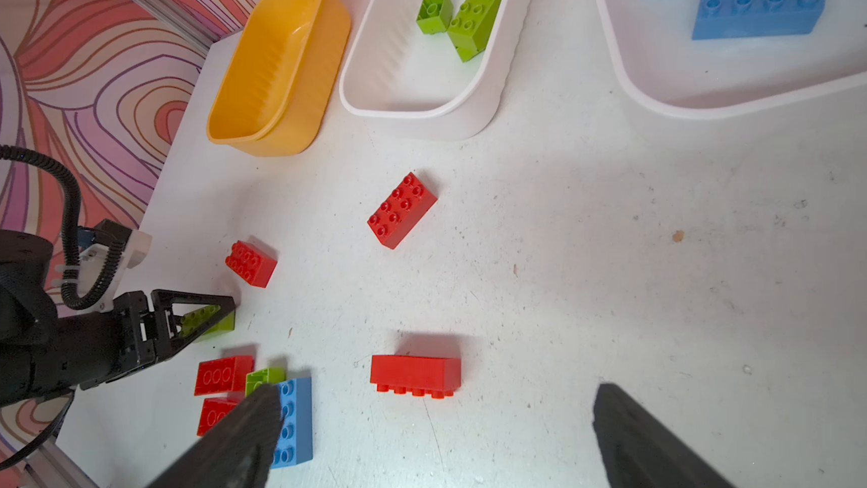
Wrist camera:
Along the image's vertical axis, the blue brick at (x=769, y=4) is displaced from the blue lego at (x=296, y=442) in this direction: up.
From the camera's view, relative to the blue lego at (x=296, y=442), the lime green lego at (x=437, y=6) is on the right.
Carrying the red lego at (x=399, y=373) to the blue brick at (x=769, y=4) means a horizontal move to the right in the frame.
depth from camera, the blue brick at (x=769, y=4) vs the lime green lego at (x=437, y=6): closer
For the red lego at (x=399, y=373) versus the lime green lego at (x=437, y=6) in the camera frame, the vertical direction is down.
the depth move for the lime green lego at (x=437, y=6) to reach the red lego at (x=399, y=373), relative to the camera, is closer
